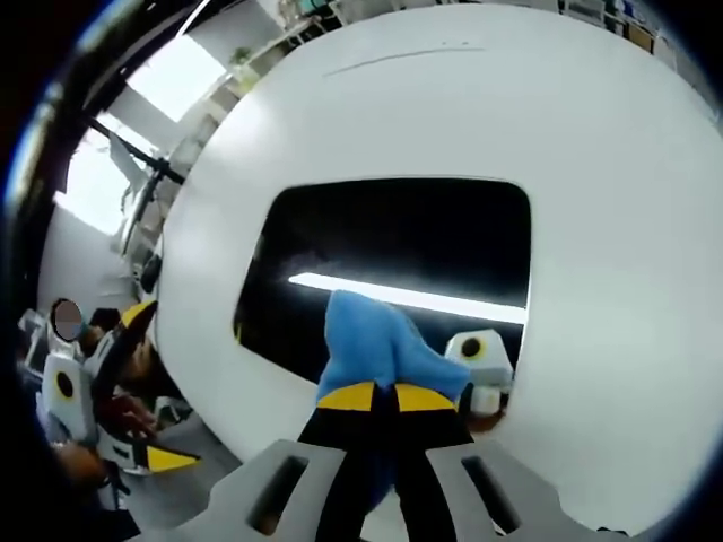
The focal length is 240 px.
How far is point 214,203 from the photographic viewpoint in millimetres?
312

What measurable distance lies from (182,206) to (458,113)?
586 mm

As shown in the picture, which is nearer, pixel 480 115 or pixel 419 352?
pixel 419 352

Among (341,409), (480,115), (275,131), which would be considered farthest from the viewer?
(275,131)

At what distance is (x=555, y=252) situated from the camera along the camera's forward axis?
0.117 metres

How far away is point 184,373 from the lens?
0.750 feet

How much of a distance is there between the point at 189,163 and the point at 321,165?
474.9 centimetres

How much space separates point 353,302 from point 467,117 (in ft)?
0.630

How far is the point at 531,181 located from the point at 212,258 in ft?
1.147

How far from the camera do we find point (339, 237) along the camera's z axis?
175mm

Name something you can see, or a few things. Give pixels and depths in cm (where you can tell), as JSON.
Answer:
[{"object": "cloth", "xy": [368, 339], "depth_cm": 11.5}, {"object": "mirror", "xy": [385, 253]}]

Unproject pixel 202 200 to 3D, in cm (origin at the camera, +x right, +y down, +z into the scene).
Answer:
(-32.3, -14.3, 34.6)

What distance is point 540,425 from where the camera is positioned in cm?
9.2

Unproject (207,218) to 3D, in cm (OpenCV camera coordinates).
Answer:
(-26.9, -9.3, 30.6)

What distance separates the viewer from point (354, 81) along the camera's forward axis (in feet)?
0.884

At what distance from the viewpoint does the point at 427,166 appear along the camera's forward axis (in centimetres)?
17.1

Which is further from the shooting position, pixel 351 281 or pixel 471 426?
pixel 351 281

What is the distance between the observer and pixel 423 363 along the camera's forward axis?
0.109 metres
